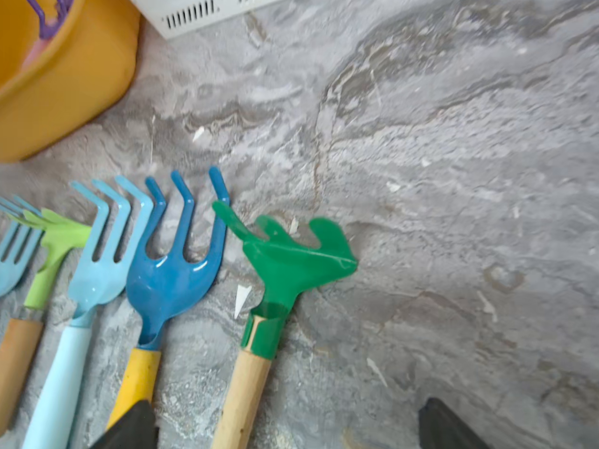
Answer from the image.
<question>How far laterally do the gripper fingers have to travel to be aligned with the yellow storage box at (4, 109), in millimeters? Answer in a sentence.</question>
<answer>To be in line with the yellow storage box at (4, 109), the fingertips should slide 264 mm left.</answer>
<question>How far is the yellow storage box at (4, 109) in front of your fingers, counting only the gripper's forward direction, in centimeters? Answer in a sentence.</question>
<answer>Depth-wise, along the approach, the yellow storage box at (4, 109) lies in front of the fingers by 24.5 cm.</answer>
